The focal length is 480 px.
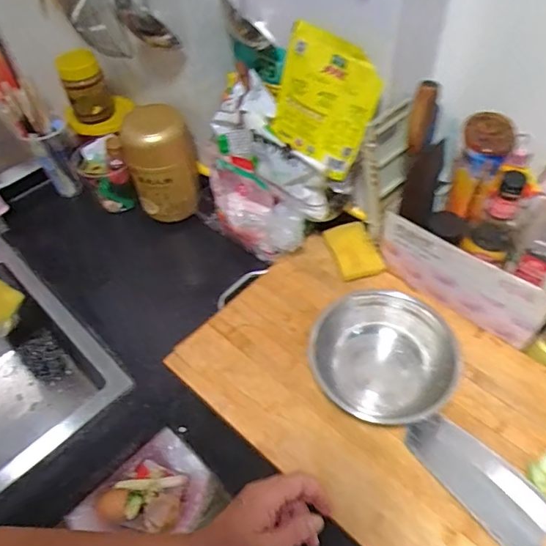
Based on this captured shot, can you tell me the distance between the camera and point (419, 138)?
62.6cm

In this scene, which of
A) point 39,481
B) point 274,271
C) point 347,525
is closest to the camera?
point 347,525

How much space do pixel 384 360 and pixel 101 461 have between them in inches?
15.86

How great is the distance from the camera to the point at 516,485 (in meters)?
0.56

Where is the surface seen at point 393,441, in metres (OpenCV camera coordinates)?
(0.147, 0.205, 0.587)

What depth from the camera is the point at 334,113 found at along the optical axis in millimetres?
638

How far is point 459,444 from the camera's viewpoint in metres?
0.58

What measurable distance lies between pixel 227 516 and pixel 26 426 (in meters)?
0.61

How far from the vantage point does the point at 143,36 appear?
63.8 cm

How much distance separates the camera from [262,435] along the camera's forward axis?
606mm

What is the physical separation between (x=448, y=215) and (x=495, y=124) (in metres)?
0.13

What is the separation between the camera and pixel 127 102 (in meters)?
0.83

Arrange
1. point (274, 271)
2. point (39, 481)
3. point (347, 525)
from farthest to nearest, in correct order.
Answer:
point (274, 271) → point (39, 481) → point (347, 525)

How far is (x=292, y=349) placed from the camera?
0.68m

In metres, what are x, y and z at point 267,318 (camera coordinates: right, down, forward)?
(-0.008, 0.067, 0.706)

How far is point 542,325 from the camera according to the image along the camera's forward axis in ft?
2.03

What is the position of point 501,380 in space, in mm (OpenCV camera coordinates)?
(300, 140, 634)

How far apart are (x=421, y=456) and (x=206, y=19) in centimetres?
65.0

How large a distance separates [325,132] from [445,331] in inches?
12.14

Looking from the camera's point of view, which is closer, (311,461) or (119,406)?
(311,461)

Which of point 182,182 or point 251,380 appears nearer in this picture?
point 251,380

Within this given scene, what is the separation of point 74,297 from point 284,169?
566mm

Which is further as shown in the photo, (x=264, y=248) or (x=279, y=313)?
(x=264, y=248)
